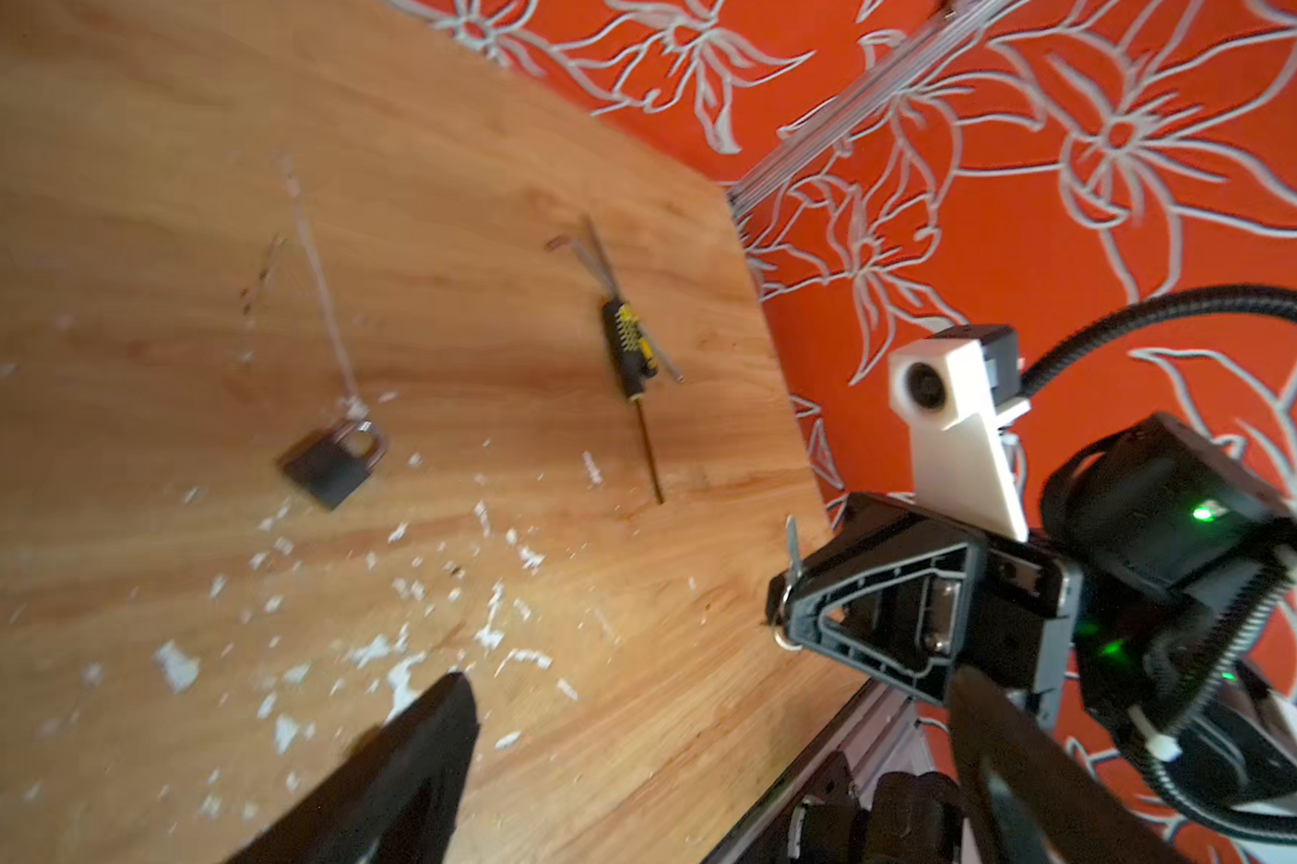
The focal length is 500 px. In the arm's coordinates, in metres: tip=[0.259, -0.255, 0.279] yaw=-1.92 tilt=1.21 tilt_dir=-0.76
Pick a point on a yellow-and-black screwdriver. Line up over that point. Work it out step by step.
Yellow-and-black screwdriver: pixel (626, 351)
Spot straight below the gripper: (314, 735)
Gap right in the image: about 0.147 m
Gap up in the image: about 0.296 m
Image right, in the arm's axes = (cos(yaw), sin(yaw)) = (cos(-1.92), sin(-1.92)) = (-0.342, -0.940)
Image up, in the arm's axes = (-sin(yaw), cos(yaw)) = (0.940, -0.342)
Move = gap right * image right + gap up * image up = 0.147 * (-0.342, -0.940) + 0.296 * (0.940, -0.342) = (0.228, -0.239) m
Target = tip + move = (0.259, -0.255) + (0.228, -0.239) = (0.487, -0.494) m
Distance to move = sqrt(0.228^2 + (-0.239)^2) = 0.330 m
Lined up already (within 0.02 m)? 0.330 >= 0.02, so no
